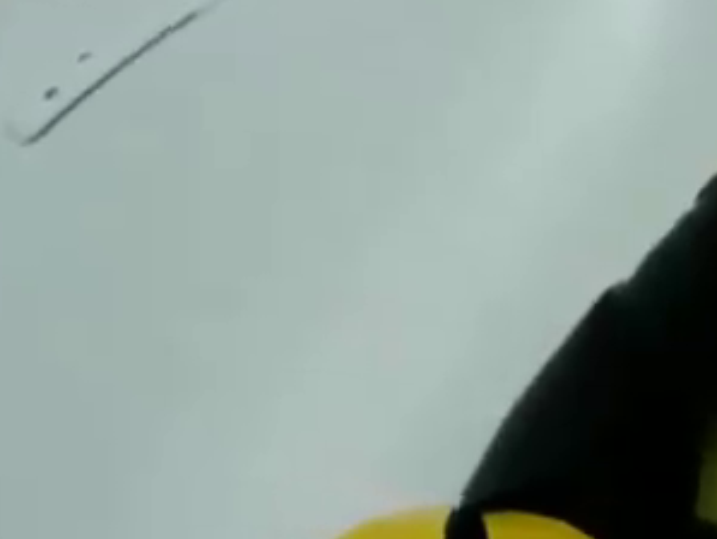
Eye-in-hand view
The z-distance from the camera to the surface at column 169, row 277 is 17.5 cm.
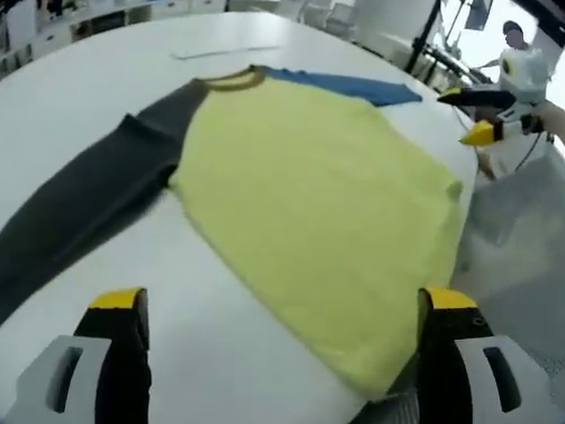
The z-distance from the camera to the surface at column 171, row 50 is 41.5 cm.
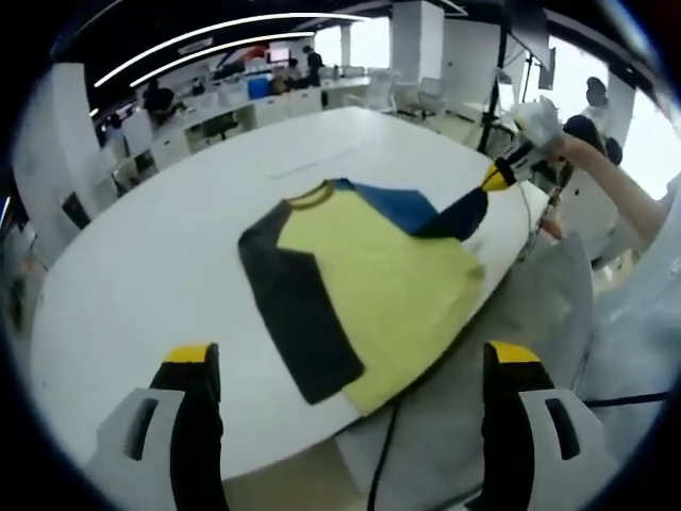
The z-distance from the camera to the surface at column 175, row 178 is 67.7 cm.
